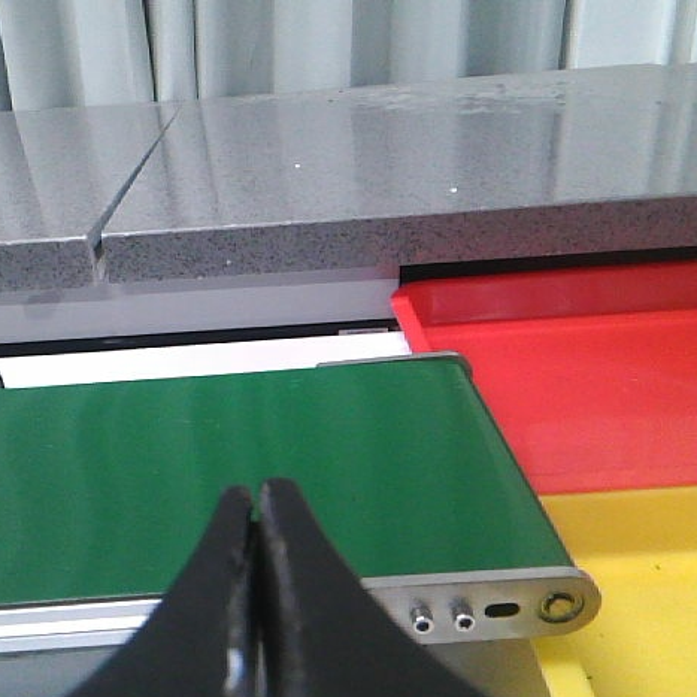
Would you say the red tray at (602,364) is left or right of the gripper? Reply in plain English. -> In the photo, the red tray at (602,364) is found to the right of the gripper.
how much further forward from fingertips to the red tray at (602,364)
No need to be exact. Reply in plain English. -> The forward offset of the red tray at (602,364) from the gripper's fingertips along the gripper's pointing direction is 360 millimetres.
